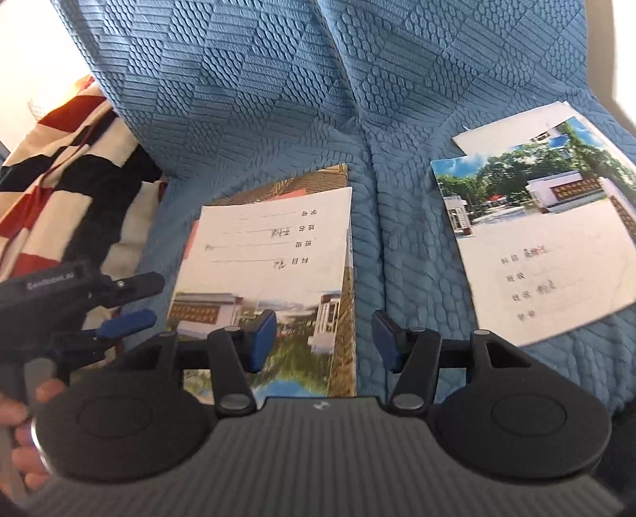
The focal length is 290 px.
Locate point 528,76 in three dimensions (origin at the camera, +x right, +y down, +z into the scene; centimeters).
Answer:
(24.7, -20.4, 25.0)

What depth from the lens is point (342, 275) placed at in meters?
0.237

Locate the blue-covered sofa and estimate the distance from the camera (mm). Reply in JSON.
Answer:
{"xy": [278, 99], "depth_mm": 349}

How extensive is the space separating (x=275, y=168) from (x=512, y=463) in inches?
14.27

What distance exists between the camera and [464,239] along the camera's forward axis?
21.5cm

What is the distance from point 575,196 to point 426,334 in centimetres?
22.6

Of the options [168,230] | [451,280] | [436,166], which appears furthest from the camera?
[168,230]

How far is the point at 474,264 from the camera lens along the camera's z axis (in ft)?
0.663

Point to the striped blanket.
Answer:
(71, 187)

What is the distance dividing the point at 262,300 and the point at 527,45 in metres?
0.409

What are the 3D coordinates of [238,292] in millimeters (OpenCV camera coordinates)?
(-78, 44, 262)

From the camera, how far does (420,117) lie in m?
0.321

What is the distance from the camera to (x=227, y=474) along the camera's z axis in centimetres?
3.5

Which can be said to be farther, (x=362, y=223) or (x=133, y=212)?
(x=133, y=212)

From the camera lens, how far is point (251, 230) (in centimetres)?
30.0

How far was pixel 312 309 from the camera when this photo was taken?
0.748 ft

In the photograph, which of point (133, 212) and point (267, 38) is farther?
point (133, 212)

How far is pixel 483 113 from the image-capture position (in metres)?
0.288

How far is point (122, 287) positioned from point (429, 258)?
0.230 m
